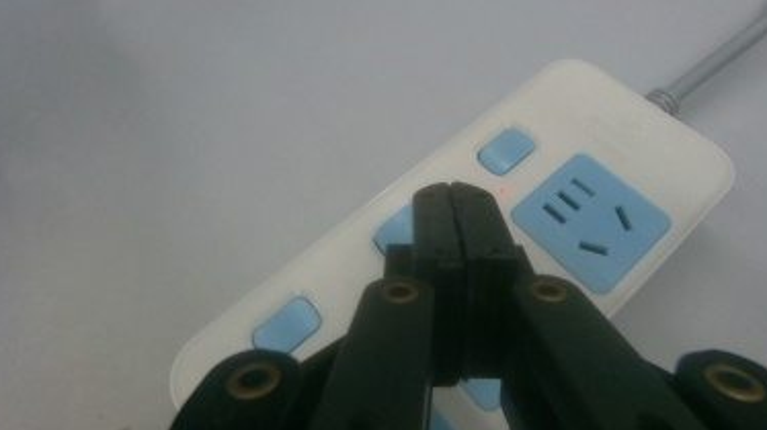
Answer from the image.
range the pale blue button located at column 507, row 150 to the power strip located at column 603, row 179: 30 millimeters
viewer distance to the pale blue button located at column 507, row 150: 142 millimeters
the power strip located at column 603, row 179 observed depth: 135 millimeters
estimated width of the pale blue button located at column 507, row 150: 11 millimeters
